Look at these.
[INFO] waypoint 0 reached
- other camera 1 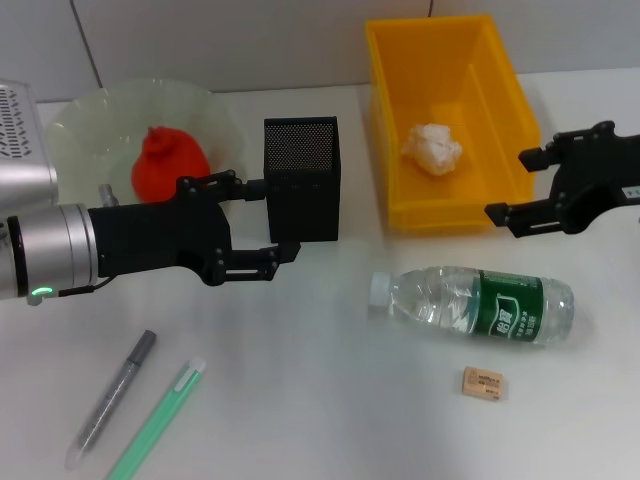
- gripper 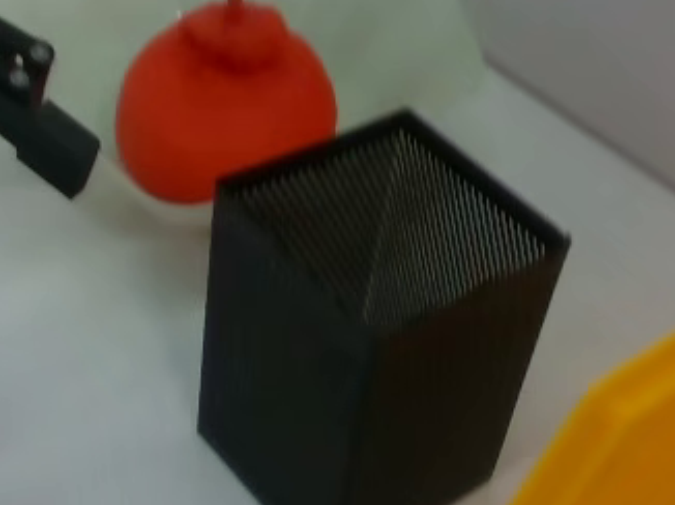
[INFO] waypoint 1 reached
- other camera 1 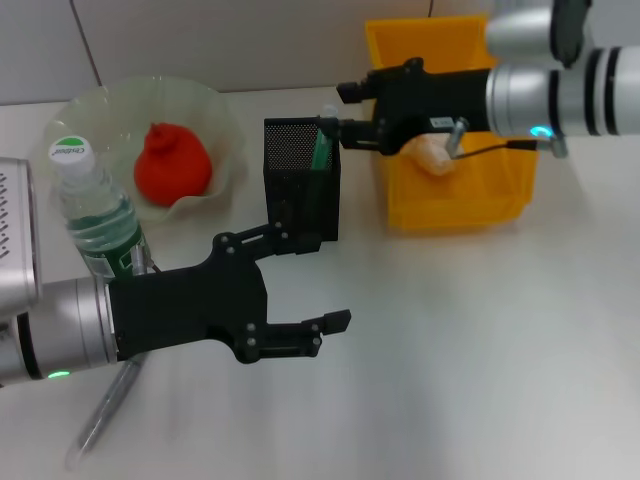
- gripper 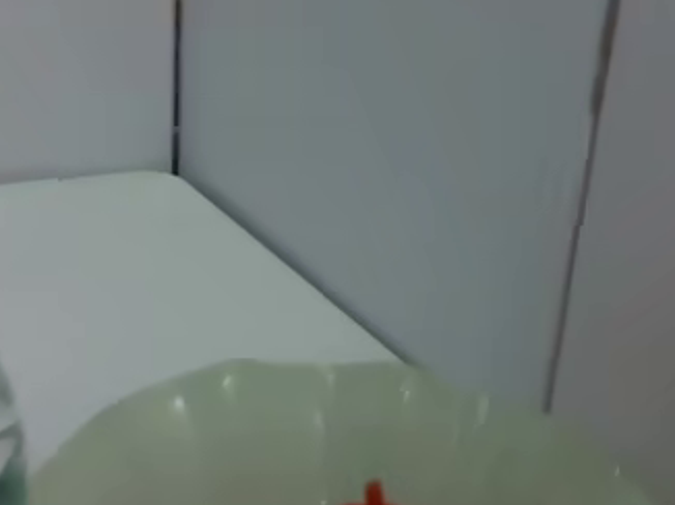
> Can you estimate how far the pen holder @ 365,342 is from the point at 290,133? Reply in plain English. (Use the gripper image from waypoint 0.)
About 17.9 cm apart.
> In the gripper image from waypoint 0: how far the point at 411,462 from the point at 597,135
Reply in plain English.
25.3 cm
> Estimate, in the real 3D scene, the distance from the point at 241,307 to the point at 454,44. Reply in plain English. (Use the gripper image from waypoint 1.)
It's about 19.6 cm.
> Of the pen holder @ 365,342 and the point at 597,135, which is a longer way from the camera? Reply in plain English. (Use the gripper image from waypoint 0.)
The point at 597,135 is deeper.
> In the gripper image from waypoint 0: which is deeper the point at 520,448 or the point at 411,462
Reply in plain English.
It would be the point at 520,448.
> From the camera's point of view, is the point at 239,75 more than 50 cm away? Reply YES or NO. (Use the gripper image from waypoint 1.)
YES
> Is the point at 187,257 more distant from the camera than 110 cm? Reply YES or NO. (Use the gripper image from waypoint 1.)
NO
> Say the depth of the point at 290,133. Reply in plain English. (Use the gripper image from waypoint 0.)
47.1 cm, roughly.
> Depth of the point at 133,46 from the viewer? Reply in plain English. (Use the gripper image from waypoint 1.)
Around 81.0 cm.
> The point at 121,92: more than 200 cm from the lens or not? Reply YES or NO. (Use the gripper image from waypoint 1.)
NO
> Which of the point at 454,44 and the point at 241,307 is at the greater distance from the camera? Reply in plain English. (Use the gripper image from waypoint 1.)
I'd go with the point at 241,307.
